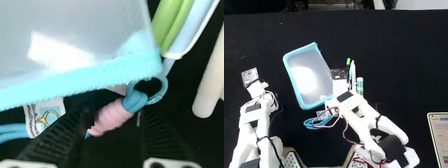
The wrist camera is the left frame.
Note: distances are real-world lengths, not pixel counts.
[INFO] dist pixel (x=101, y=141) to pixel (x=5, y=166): 7.4 centimeters
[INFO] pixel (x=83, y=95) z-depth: 12.7 centimeters
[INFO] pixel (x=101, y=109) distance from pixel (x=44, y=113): 4.2 centimeters
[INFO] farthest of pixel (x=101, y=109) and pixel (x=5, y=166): pixel (x=101, y=109)
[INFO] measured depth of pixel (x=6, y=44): 11.7 centimeters
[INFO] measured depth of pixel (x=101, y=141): 13.9 centimeters
